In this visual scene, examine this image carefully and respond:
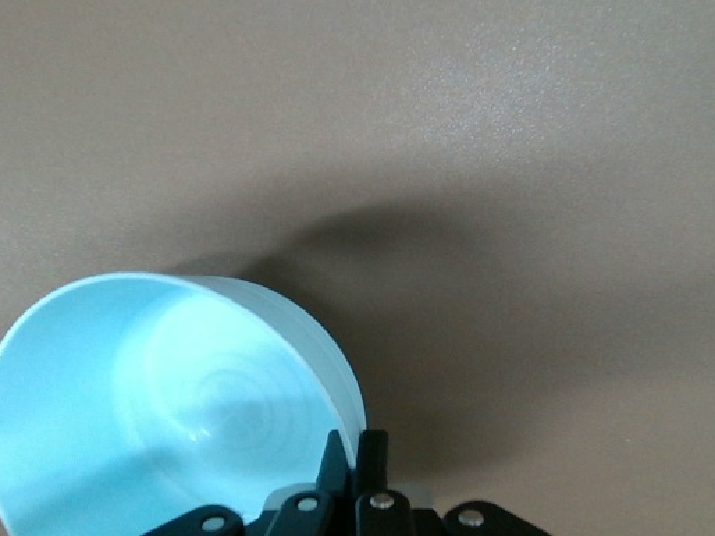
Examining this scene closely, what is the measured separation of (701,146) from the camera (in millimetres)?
175

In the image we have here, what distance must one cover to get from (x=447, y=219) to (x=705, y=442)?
13.0 cm

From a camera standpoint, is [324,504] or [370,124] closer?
[324,504]

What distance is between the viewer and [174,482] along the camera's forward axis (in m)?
0.19

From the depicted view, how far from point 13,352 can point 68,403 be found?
30 millimetres

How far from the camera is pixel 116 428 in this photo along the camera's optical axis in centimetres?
18.6

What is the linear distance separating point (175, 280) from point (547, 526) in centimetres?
17.4

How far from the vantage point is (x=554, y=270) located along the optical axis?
19.1 centimetres

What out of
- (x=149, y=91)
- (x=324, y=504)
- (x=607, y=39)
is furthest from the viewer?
(x=149, y=91)

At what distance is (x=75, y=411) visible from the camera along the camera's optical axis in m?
0.17

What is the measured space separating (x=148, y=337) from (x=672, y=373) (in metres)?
0.19

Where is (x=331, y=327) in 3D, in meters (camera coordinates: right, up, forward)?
(-0.010, -0.023, 0.209)

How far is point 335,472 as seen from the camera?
136 millimetres

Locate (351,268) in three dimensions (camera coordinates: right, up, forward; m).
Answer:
(-0.002, 0.000, 0.203)

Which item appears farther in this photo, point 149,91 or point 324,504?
point 149,91

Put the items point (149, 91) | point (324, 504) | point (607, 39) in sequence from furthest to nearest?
point (149, 91) > point (607, 39) > point (324, 504)

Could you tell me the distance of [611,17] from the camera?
0.17 meters

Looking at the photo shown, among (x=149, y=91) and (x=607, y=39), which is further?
(x=149, y=91)

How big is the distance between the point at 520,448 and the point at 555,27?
0.15 metres

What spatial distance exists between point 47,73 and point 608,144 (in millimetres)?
207

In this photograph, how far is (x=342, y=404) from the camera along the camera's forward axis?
14.5 centimetres

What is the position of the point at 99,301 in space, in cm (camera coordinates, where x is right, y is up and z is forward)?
(-7.3, -1.0, 15.8)

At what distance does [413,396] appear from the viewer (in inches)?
8.22
